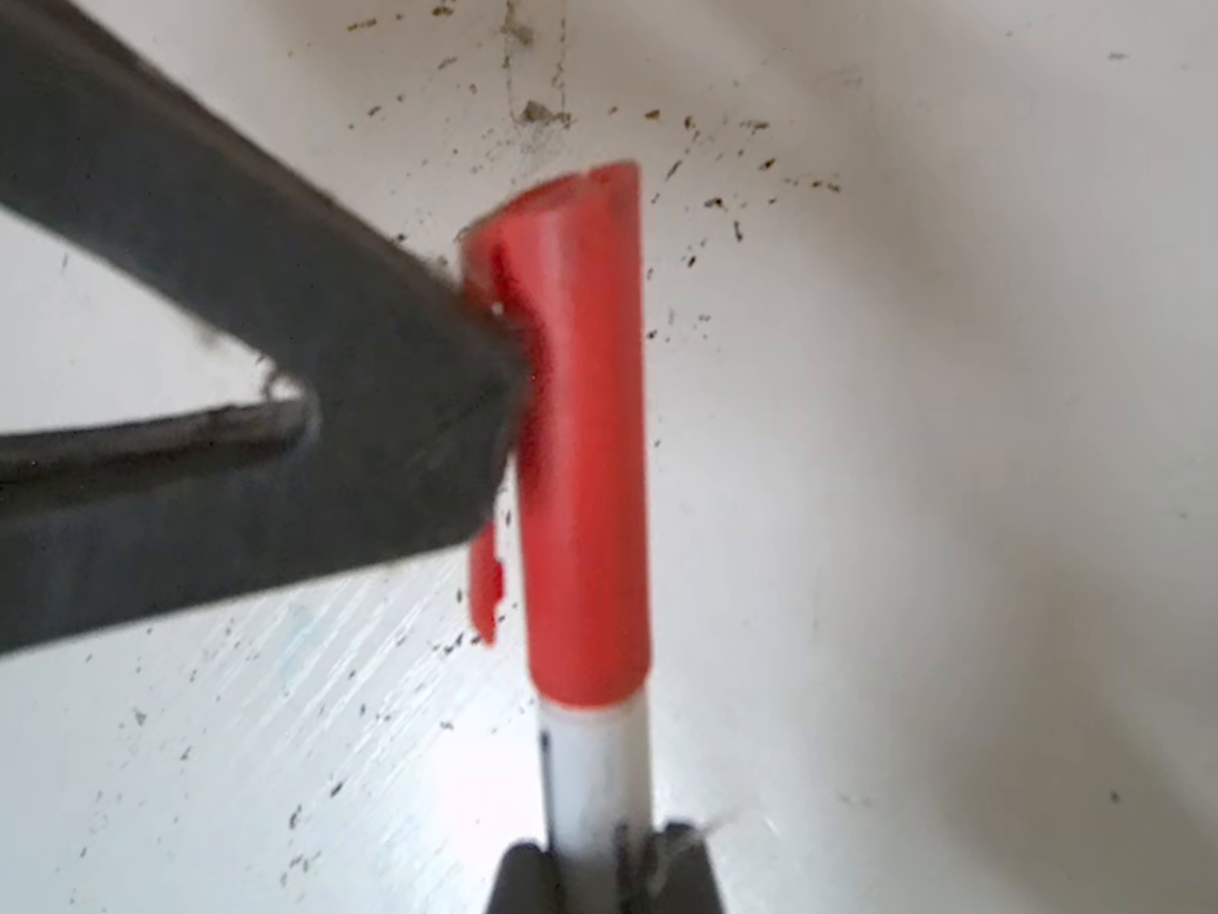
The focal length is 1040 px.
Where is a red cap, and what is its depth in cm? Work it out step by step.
Position in the image: (554, 258)
Opposite edges: (549, 184), (561, 703)
Size in pixels = sqrt((561 - 549)^2 + (703 - 184)^2) = 519 px
True size ≈ 3.8 cm
Depth = focal length * true size / size in pixels = 1040 * 3.8 / 519 = 7.6 cm
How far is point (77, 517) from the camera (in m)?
0.063
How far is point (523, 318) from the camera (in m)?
0.075
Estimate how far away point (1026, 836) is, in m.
0.132
